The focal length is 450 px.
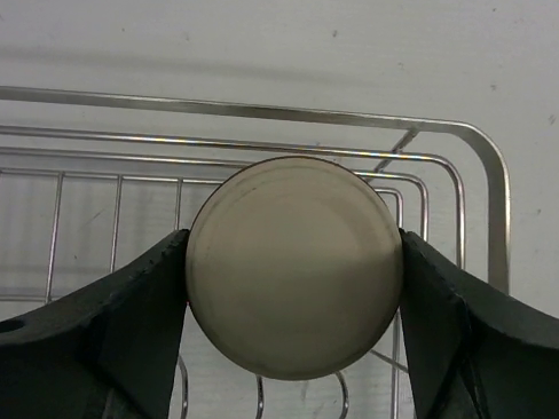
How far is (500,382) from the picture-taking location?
0.206ft

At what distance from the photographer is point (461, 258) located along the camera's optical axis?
186 mm

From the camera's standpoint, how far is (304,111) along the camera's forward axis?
0.500 feet

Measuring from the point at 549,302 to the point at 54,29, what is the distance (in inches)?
13.24

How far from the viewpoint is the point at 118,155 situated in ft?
0.854

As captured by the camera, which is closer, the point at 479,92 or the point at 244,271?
the point at 244,271

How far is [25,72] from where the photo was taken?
26.0 cm

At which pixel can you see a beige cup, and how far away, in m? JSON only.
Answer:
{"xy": [294, 267], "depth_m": 0.141}

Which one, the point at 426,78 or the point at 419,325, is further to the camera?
the point at 426,78

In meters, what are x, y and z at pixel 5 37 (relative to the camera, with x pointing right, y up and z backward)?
(-0.155, 0.098, -0.260)

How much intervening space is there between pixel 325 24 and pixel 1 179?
20.5 cm

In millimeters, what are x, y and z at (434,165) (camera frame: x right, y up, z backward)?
(95, 27, -264)

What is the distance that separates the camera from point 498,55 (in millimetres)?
268

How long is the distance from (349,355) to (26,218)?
20.4 cm

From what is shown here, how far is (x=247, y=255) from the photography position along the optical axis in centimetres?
14.1

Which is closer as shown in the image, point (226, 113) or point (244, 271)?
point (244, 271)

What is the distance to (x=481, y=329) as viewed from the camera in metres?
0.071
